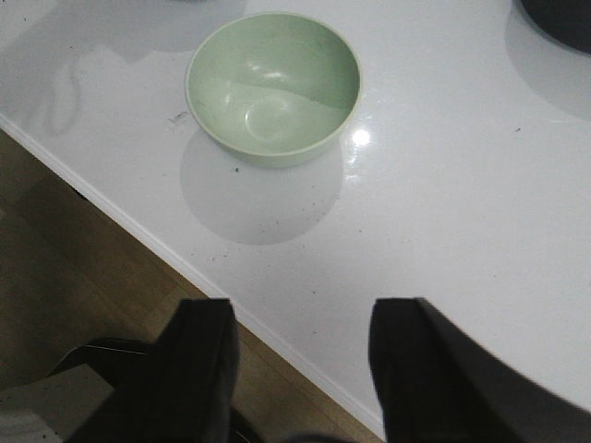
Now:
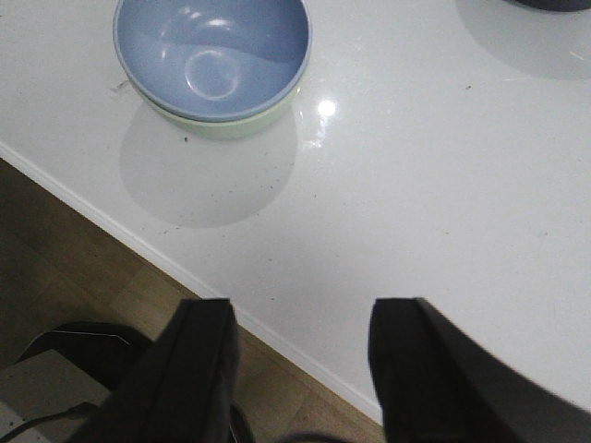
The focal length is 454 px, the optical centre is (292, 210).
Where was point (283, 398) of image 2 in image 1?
[308, 430]
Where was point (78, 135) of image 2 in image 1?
[137, 161]
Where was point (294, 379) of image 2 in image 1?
[320, 412]
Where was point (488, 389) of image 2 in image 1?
on the gripper
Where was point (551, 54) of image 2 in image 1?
out of view
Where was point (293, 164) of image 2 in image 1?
[338, 198]
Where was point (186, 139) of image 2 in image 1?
[237, 170]
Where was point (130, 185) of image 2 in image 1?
[182, 211]
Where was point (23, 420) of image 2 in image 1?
[55, 433]
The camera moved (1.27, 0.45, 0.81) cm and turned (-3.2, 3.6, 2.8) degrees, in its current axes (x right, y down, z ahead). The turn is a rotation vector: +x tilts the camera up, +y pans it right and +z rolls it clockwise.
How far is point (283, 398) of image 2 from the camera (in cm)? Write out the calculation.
Match in image 1: (308, 430)
Lens distortion: small
With the camera's turn undone = (308, 430) rotated by (3.2, -3.6, -2.8) degrees = (289, 399)
Parallax in x = 289 − 283 = 6 px, too small to triangulate
Depth by eye ≈ 99.8 cm
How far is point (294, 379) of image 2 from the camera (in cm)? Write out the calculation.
Match in image 1: (320, 412)
Lens distortion: small
With the camera's turn undone = (320, 412) rotated by (3.2, -3.6, -2.8) degrees = (300, 381)
Parallax in x = 300 − 294 = 6 px, too small to triangulate
Depth by eye ≈ 101.1 cm
